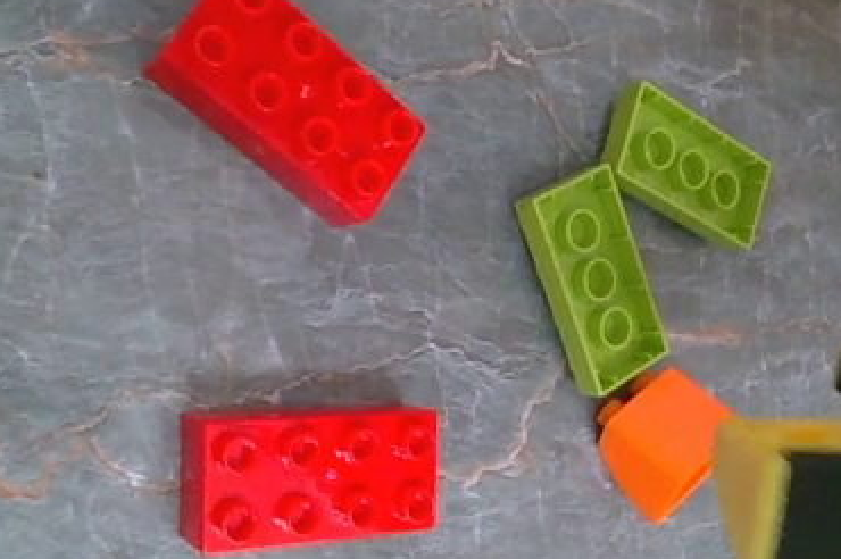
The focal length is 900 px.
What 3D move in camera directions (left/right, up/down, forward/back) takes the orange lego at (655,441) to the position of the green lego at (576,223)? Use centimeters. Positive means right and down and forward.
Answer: [-2.4, -6.6, 0.1]
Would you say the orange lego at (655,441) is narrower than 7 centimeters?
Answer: Yes.
